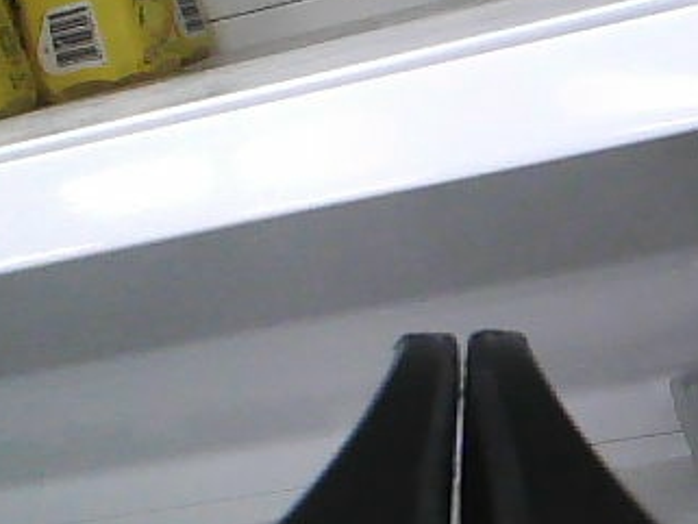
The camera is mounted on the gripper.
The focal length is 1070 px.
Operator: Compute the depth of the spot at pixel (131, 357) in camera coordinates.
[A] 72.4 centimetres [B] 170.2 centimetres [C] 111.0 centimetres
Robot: [A]
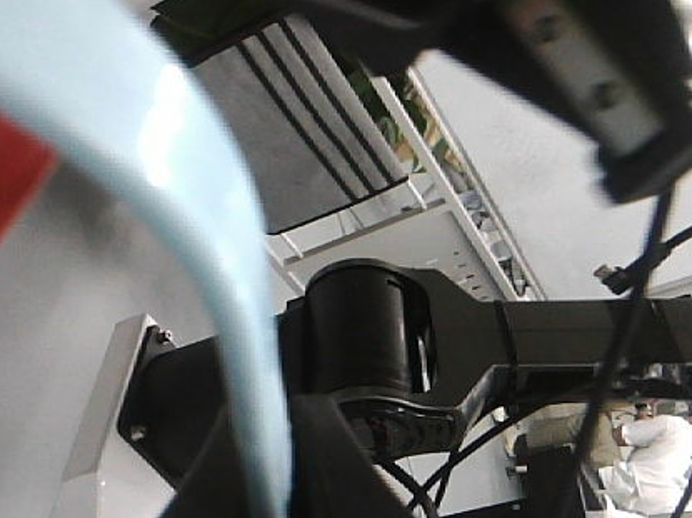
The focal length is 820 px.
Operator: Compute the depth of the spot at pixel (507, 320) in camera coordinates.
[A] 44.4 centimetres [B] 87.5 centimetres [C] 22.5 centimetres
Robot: [A]
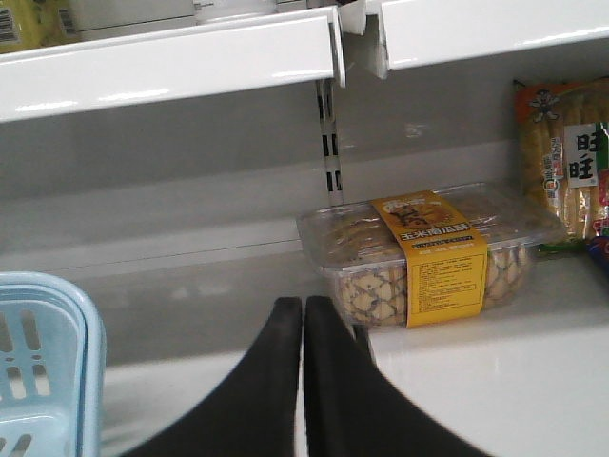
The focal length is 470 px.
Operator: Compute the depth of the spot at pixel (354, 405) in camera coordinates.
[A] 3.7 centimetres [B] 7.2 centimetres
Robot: [B]
